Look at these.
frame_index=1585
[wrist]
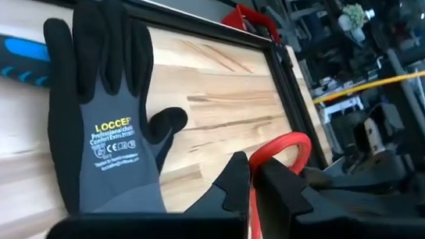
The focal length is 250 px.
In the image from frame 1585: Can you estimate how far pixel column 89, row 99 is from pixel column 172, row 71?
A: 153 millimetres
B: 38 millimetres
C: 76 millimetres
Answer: A
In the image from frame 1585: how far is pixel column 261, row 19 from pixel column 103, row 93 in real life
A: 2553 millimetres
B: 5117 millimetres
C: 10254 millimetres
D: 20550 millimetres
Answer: A
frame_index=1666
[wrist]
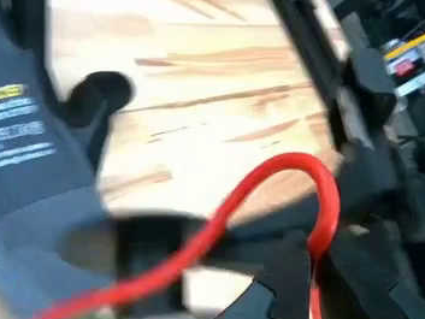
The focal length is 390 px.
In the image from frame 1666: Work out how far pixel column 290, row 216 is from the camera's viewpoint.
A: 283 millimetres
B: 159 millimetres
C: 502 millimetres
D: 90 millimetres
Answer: B
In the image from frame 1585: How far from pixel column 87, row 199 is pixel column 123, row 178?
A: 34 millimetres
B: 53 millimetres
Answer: A
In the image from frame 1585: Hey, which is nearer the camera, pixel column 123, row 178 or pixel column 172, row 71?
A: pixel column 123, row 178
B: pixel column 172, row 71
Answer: A
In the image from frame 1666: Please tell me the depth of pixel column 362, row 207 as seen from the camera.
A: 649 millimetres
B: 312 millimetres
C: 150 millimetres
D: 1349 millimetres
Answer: C
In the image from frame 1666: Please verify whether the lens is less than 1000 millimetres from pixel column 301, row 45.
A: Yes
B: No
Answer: A
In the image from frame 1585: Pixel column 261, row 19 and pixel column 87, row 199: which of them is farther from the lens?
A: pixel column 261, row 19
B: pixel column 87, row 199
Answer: A
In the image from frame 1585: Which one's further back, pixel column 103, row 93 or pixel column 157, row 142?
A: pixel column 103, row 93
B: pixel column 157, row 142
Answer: B
